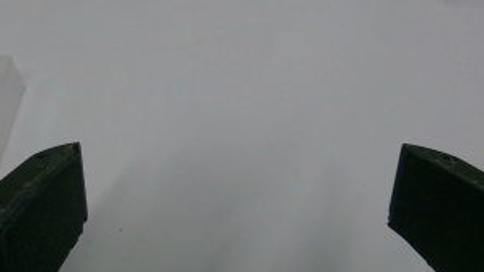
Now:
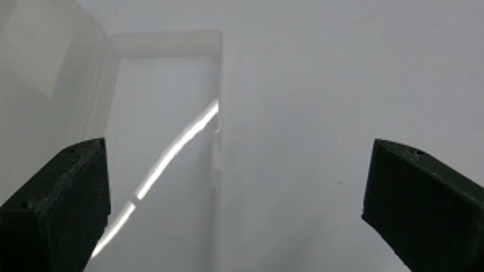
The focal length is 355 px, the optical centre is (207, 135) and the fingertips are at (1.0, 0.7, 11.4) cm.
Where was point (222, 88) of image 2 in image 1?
[14, 125]
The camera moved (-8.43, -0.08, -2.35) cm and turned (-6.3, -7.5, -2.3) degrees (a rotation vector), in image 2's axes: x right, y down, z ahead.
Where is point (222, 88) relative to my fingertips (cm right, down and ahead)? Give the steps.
Match in image 1: (14, 125)
Lens distortion: small
With the camera's turn undone = (14, 125) rotated by (6.3, 7.5, 2.3) degrees = (70, 81)
Parallax in x = 70 − 222 = -152 px
Pixels from centre = 70 − 207 = -137 px
Depth = (focal length × move right − pixels from centre × move ahead) ÷ parallax = (355 × (-8.43) − (-137) × (-2.35)) ÷ (-152) = (-2992.65 − 321.95) ÷ (-152) = -3314.6 ÷ (-152) = 21.8 cm
Right of the camera = (x − centre x) × depth ÷ focal length = (222 − 207) × 21.8 ÷ 355 = 0.9 cm
Down from the camera = (y − centre y) × depth ÷ focal length = (88 − 135) × 21.8 ÷ 355 = -2.9 cm
From the fingertips = (right, down, depth) − fingertips = (0.9, -2.9, 21.8) − (1.0, 0.7, 11.4) = (-0.1, -3.6, 10.4) cm
Would the fingertips close on that exact spot? no
